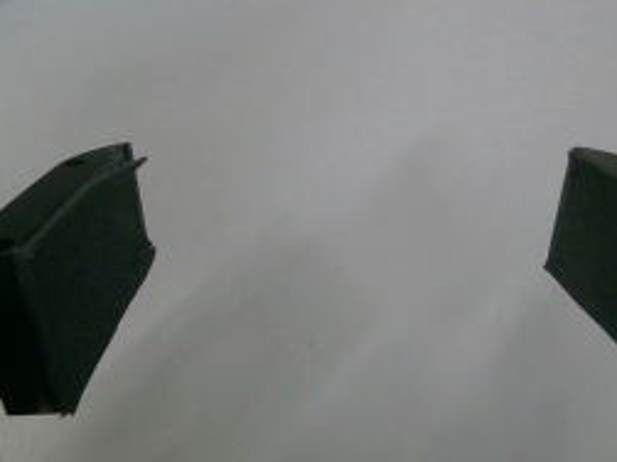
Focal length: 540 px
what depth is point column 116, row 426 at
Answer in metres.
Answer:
0.122 m
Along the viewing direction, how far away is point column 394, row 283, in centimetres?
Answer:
14.1 cm
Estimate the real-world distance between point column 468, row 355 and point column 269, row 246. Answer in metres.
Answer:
0.059 m
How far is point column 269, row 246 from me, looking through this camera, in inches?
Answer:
5.6 in
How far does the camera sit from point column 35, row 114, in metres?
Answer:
0.149 m
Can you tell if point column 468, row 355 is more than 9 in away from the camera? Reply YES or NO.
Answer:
NO
